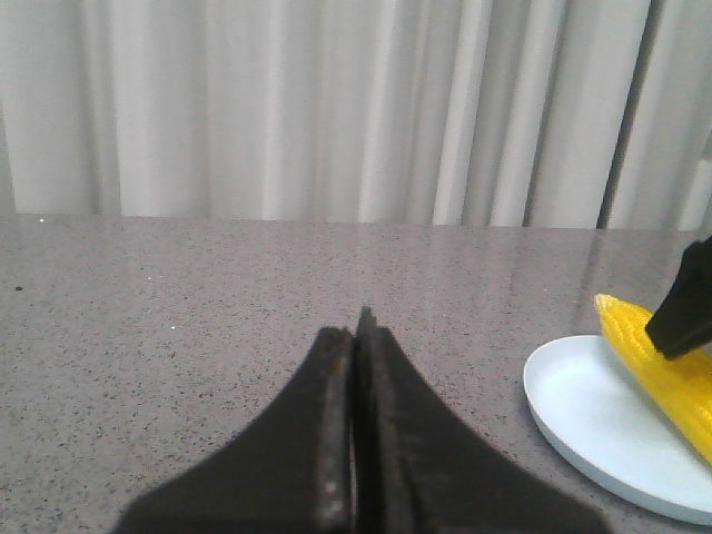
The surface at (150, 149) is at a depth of 68.1 cm.
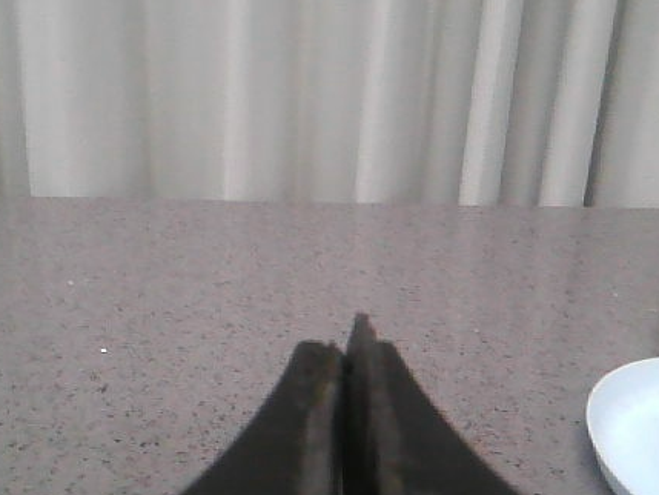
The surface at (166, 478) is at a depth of 37.1 cm.
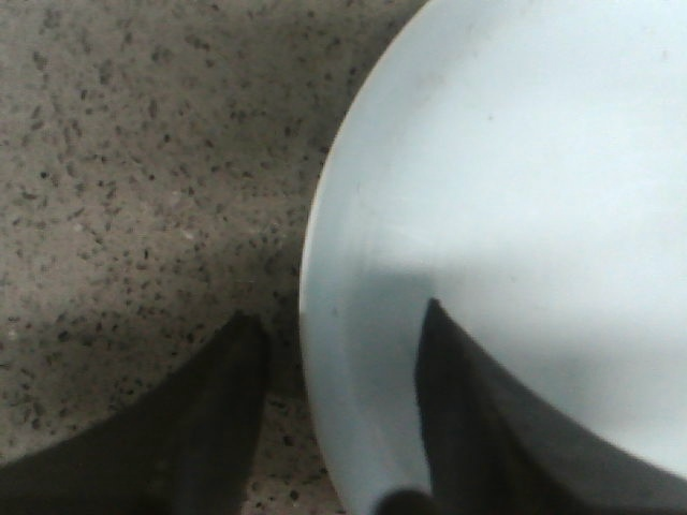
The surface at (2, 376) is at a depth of 12.6 cm.
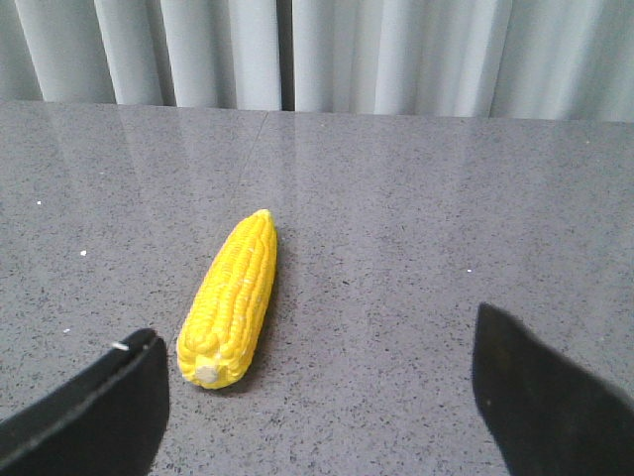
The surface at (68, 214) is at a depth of 47.9 cm.
